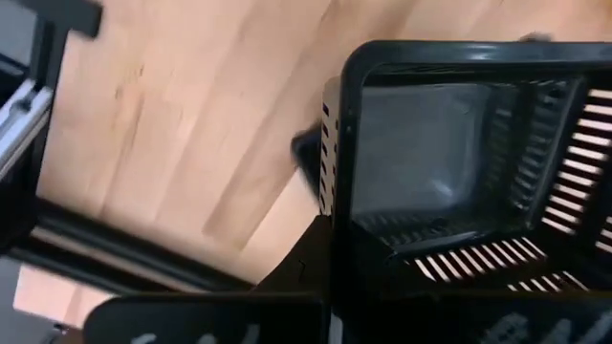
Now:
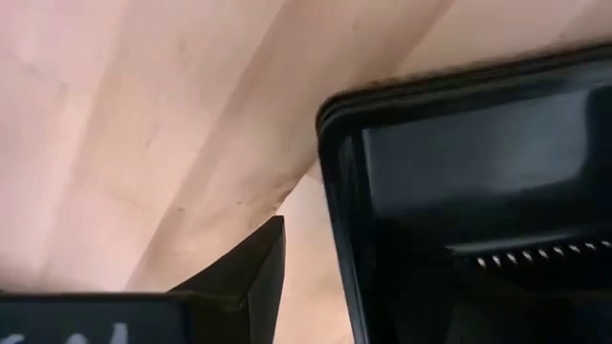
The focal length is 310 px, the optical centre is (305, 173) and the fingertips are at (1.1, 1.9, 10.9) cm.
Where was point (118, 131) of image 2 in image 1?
[207, 136]
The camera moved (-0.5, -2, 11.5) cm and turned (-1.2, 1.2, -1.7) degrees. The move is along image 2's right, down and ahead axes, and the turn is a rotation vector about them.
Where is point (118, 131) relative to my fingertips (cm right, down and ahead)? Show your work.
In image 1: (207, 136)
Lens distortion: small
With the camera's turn undone = (207, 136) rotated by (1.2, -1.2, 1.7) degrees = (201, 126)
Disparity in x = 201 - 118 = 83 px
Pixels from centre = 201 - 305 = -104 px
Depth = (focal length · move right - pixels from centre · move ahead) / disparity = (310 · (-0.5) - (-104) · 11.5) / 83 = (-155 - (-1196)) / 83 = 1041 / 83 = 12.5 cm
Right of the camera = (x - centre x) · depth / focal length = (118 - 305) · 12.5 / 310 = -7.5 cm
Down from the camera = (y - centre y) · depth / focal length = (131 - 173) · 12.5 / 310 = -1.7 cm
From the fingertips = (right, down, depth) - fingertips = (-7.5, -1.7, 12.5) - (1.1, 1.9, 10.9) = (-8.6, -3.6, 1.6) cm
Between the fingers? no
